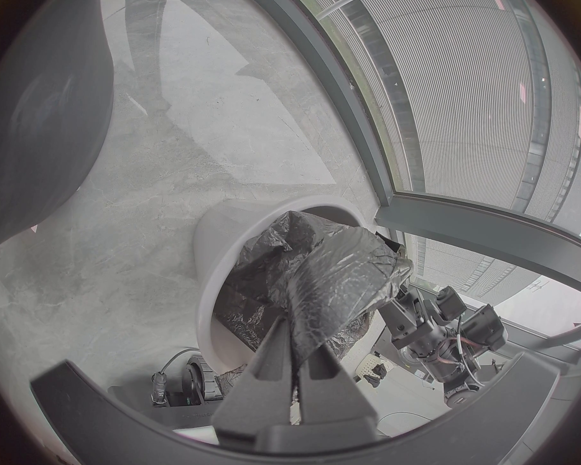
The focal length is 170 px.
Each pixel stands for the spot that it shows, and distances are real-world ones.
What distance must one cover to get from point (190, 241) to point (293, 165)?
0.942ft

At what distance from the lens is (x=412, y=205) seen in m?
0.604

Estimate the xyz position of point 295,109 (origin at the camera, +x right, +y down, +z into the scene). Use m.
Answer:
(0.012, -0.299, 0.346)

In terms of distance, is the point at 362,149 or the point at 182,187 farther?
the point at 362,149

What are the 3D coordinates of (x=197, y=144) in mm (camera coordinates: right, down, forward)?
(-168, -157, 253)

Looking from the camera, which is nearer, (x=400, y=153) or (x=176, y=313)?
(x=176, y=313)

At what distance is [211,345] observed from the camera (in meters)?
0.108

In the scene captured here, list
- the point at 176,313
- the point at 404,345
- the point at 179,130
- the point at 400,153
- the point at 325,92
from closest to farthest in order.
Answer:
the point at 404,345, the point at 179,130, the point at 176,313, the point at 325,92, the point at 400,153

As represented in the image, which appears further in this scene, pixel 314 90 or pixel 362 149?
pixel 362 149

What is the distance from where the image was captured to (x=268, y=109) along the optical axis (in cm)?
30.9

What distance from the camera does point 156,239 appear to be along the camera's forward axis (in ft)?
0.821

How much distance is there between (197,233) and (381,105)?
60.7cm

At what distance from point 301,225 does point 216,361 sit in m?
0.128

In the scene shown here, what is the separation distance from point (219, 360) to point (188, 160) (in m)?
0.300

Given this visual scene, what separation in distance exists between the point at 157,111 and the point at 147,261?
0.266 m

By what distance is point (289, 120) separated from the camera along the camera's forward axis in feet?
1.132

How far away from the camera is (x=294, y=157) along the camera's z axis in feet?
1.257

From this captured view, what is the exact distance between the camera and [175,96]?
0.199 metres

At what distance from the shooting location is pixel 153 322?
0.269 m

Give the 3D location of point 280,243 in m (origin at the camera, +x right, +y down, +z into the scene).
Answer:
(-0.006, 0.006, 0.096)

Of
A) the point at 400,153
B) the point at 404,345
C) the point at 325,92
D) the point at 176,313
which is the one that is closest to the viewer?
the point at 404,345

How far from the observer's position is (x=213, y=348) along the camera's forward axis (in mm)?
109

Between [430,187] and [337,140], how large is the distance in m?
0.430
